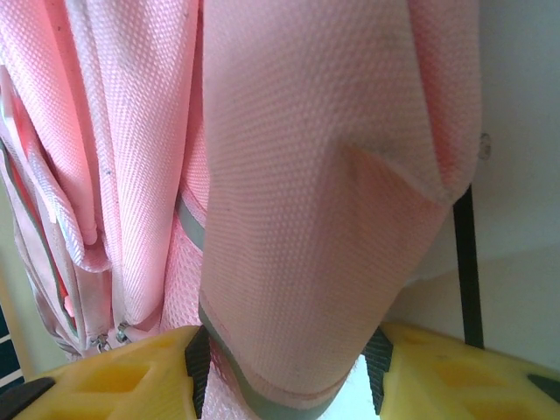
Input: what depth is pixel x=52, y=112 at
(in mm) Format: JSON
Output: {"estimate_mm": 90}
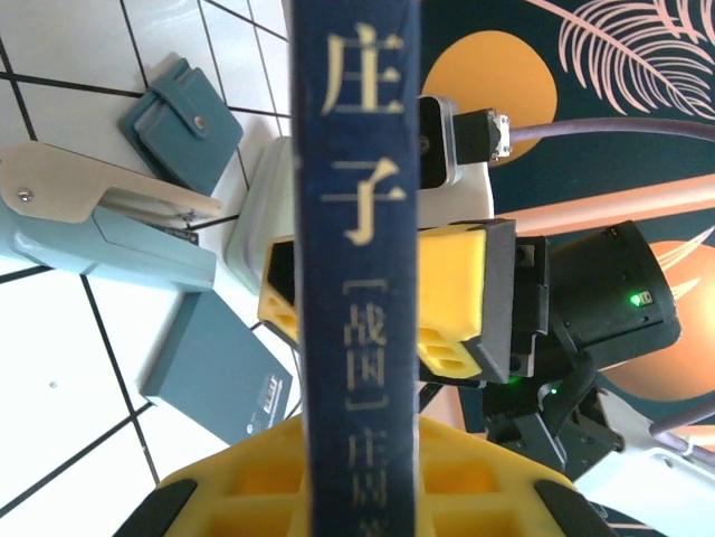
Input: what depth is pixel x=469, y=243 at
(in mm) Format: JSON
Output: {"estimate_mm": 131}
